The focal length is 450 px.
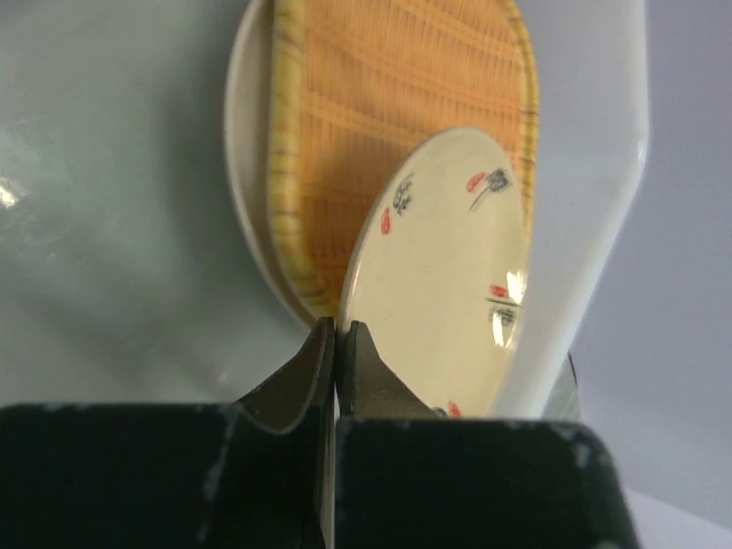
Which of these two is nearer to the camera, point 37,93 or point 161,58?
point 37,93

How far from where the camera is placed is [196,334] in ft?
0.740

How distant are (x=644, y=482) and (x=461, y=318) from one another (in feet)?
3.055

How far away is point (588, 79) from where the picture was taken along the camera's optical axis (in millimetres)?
314

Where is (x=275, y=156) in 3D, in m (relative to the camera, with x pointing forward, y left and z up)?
(0.159, 0.032, 0.043)

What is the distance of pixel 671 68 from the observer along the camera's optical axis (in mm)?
339

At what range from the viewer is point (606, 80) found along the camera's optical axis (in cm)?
30.9

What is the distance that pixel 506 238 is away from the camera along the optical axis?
0.225m

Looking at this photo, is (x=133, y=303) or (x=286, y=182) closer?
(x=286, y=182)

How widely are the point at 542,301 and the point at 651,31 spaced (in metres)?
0.224

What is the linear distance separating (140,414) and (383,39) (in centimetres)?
20.9

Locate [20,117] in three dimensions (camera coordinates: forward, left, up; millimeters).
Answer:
(162, 126, 58)

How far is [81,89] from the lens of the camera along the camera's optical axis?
0.174m

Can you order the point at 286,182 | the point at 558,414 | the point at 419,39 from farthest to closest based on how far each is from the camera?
the point at 558,414 → the point at 419,39 → the point at 286,182

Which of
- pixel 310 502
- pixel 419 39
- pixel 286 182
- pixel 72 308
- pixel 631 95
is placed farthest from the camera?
pixel 631 95

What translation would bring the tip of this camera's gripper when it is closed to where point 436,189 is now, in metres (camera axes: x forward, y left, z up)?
(0.029, -0.035, 0.053)

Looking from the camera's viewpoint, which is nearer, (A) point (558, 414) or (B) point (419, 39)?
(B) point (419, 39)

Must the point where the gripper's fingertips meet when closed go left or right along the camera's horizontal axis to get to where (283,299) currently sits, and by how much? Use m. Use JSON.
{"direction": "left", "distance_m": 0.026}

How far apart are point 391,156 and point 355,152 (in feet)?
0.084

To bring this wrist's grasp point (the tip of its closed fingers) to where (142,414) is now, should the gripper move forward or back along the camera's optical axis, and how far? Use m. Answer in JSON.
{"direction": "back", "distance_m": 0.116}

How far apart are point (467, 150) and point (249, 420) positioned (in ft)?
0.523

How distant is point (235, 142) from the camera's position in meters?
0.161

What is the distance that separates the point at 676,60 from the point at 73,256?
1.363ft

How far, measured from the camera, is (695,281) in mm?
476

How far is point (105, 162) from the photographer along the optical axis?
0.184 metres

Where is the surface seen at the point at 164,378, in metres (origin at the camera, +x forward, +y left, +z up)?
(0.217, 0.098, -0.049)

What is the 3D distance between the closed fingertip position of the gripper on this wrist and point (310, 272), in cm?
3.2
